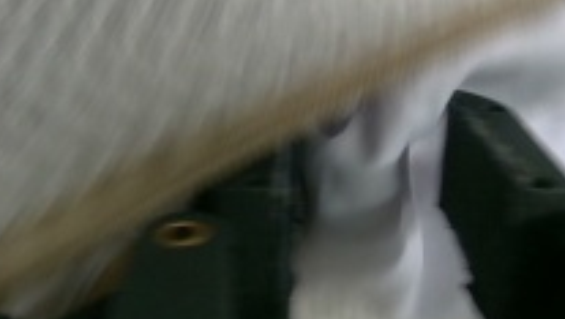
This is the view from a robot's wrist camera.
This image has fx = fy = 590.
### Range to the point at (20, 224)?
Estimated at 81 millimetres.

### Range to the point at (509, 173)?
Estimated at 80 millimetres.

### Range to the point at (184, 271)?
Estimated at 64 millimetres.

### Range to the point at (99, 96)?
Estimated at 84 millimetres.

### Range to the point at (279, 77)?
Estimated at 80 millimetres.

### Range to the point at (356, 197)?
Estimated at 111 millimetres.

